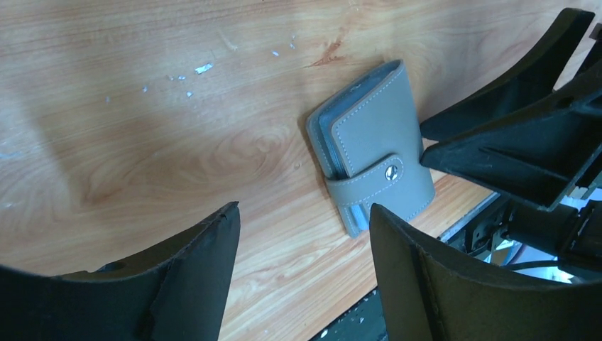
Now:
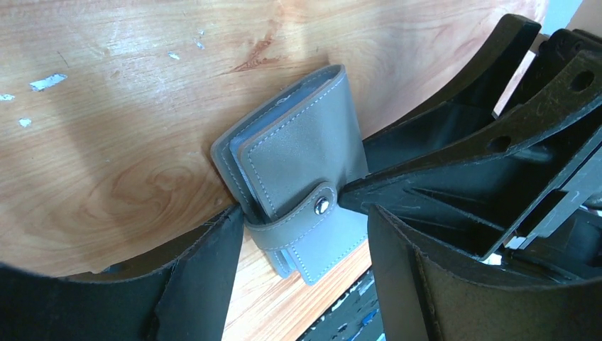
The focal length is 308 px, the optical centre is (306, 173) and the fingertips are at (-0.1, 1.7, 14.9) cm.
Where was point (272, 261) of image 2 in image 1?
[343, 218]
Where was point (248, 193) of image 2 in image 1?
[329, 158]
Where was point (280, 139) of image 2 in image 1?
[358, 118]
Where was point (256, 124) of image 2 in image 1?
[337, 106]
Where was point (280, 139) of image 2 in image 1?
[359, 118]
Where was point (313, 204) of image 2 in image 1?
[383, 171]
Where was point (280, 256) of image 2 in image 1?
[349, 213]
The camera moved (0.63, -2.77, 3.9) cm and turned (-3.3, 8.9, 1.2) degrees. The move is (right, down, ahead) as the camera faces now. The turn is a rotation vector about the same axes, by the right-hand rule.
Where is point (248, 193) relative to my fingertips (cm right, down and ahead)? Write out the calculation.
In image 1: (329, 158)
Lens distortion: small
Corrected for the turn = (329, 158) rotated by (3.3, -8.9, -1.2) degrees = (281, 140)
Shift in y = 140 − 193 = -53 px
Pixels from centre = 140 − 173 = -33 px
Depth = (focal length × move down − pixels from centre × move ahead) / shift = (308 × (-2.77) − (-33) × 3.9) / (-53) = (-853.16 − (-128.7)) / (-53) = -724.46 / (-53) = 13.7 cm
Right of the camera = (x − centre x) × depth / focal length = (248 − 306) × 13.7 / 308 = -2.6 cm
Down from the camera = (y − centre y) × depth / focal length = (193 − 173) × 13.7 / 308 = 0.9 cm
From the fingertips = (right, down, depth) − fingertips = (-2.6, 0.9, 13.7) − (-0.1, 1.7, 14.9) = (-2.5, -0.8, -1.2) cm
Would closing now pinch that exact spot? maybe
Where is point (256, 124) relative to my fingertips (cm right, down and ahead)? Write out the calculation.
In image 1: (337, 106)
Lens distortion: small
Corrected for the turn = (337, 106) rotated by (3.3, -8.9, -1.2) degrees = (288, 87)
Shift in y = 87 − 124 = -37 px
Pixels from centre = 87 − 173 = -86 px
Depth = (focal length × move down − pixels from centre × move ahead) / shift = (308 × (-2.77) − (-86) × 3.9) / (-37) = (-853.16 − (-335.4)) / (-37) = -517.76 / (-37) = 14.0 cm
Right of the camera = (x − centre x) × depth / focal length = (256 − 306) × 14.0 / 308 = -2.3 cm
Down from the camera = (y − centre y) × depth / focal length = (124 − 173) × 14.0 / 308 = -2.2 cm
From the fingertips = (right, down, depth) − fingertips = (-2.3, -2.2, 14.0) − (-0.1, 1.7, 14.9) = (-2.2, -3.9, -0.9) cm
Would closing now pinch that exact spot? no
